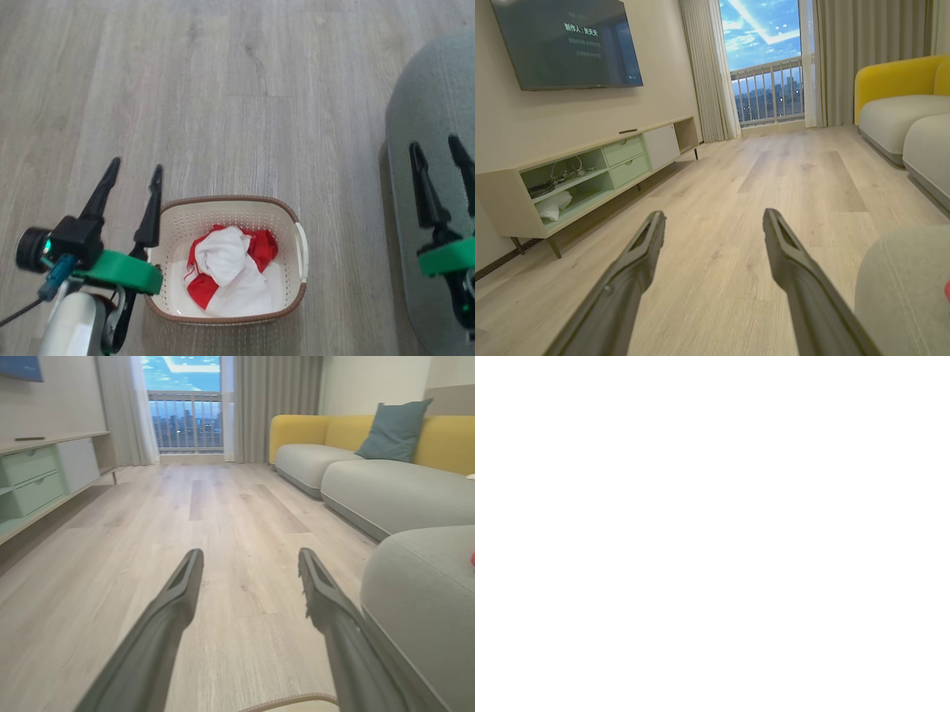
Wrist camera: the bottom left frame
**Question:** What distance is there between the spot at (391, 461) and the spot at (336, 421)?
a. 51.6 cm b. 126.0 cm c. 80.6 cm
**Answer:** b. 126.0 cm

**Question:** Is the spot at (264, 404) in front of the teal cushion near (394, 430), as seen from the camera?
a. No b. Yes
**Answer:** a. No

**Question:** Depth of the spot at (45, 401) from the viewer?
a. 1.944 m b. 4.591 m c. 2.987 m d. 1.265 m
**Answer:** a. 1.944 m

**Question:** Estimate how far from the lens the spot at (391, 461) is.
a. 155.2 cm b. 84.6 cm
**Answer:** a. 155.2 cm

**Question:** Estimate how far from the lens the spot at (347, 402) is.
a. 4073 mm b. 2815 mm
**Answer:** b. 2815 mm

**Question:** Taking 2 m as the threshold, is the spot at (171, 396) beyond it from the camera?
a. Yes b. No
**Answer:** a. Yes

